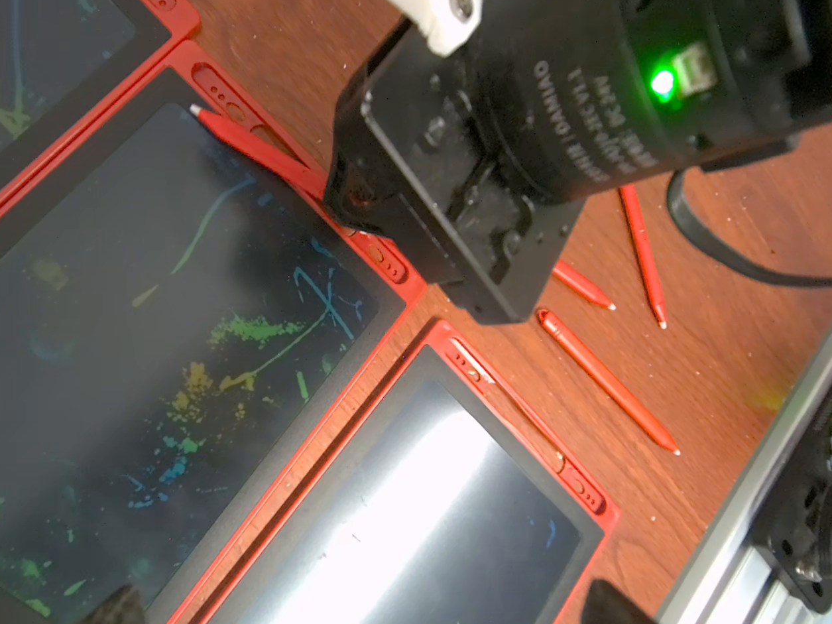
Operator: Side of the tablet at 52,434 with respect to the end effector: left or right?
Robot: left
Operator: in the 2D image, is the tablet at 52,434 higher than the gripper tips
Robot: yes
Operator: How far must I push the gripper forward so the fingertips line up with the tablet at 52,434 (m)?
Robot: 0.072
